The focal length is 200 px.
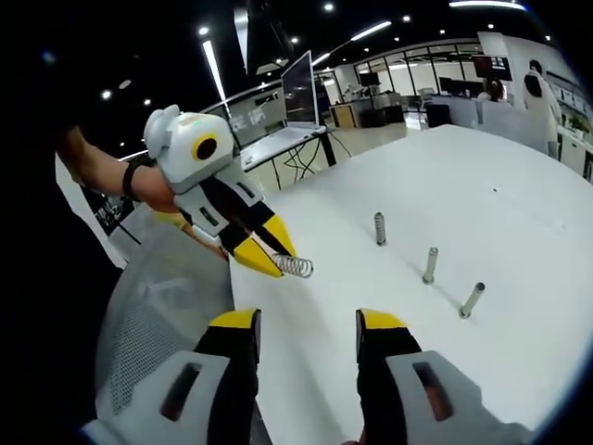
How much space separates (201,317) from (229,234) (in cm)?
20.7

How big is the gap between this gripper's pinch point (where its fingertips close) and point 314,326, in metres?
0.126

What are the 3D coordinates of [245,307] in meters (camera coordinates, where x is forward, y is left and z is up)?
(0.290, 0.097, -0.131)

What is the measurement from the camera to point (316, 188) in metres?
0.558

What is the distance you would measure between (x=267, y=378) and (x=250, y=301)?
0.447 feet

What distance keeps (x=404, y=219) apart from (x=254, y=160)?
40.8cm

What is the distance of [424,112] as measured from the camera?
3.659m

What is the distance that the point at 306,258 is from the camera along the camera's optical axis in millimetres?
342

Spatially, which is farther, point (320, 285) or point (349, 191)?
point (349, 191)

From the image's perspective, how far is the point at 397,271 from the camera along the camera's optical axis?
10.06 inches

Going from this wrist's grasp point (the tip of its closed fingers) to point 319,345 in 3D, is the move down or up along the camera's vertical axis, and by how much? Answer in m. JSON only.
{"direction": "down", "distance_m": 0.082}

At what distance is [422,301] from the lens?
0.667 ft

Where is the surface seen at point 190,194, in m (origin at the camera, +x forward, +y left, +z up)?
(0.173, 0.116, 0.033)

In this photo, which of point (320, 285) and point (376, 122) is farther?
point (376, 122)

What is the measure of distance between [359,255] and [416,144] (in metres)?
0.603

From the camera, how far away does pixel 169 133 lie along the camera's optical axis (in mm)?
128

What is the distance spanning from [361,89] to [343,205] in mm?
5226

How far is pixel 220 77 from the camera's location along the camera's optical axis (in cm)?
344.3

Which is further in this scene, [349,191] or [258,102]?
[258,102]

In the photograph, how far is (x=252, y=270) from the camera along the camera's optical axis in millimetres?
361

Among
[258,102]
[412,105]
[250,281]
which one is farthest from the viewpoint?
[258,102]

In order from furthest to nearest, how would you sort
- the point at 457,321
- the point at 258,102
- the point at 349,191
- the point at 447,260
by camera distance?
the point at 258,102, the point at 349,191, the point at 447,260, the point at 457,321

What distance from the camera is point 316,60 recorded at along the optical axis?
423.1 centimetres

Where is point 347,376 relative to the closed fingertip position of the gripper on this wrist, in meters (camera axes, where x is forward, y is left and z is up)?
(0.039, -0.043, -0.101)

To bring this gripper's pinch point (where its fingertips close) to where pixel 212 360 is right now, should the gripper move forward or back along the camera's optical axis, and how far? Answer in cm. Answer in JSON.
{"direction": "back", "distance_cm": 6.9}

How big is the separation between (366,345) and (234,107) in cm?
617.3

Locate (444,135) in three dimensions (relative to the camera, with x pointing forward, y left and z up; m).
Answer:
(0.639, -0.617, 0.402)
